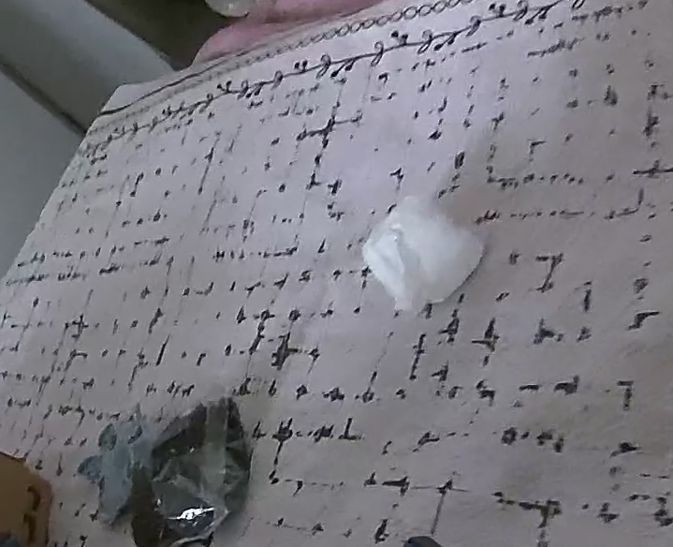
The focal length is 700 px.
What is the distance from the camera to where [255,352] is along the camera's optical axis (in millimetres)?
356

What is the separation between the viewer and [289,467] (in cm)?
30.2

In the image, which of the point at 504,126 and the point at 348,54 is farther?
the point at 348,54

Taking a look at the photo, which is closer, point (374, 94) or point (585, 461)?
point (585, 461)

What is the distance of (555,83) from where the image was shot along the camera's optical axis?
33.2 cm

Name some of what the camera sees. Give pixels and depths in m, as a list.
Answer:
- white wad (421, 255): 0.292 m

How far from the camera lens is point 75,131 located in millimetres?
1660

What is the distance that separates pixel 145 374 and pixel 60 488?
91 millimetres

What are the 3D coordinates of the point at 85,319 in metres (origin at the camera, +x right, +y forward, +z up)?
(-0.176, 0.471, -0.031)

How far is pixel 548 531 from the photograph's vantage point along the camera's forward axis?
8.42 inches

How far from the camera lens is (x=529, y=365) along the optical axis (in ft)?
0.831

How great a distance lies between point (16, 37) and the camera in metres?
1.405

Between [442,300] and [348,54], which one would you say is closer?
[442,300]

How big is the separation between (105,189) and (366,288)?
308 mm

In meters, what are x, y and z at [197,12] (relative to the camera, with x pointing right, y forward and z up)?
(-0.142, 0.725, 0.291)

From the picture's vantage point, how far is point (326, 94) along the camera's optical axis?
0.446 meters

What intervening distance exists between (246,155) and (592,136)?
23.4 centimetres

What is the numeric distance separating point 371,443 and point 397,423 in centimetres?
1.4
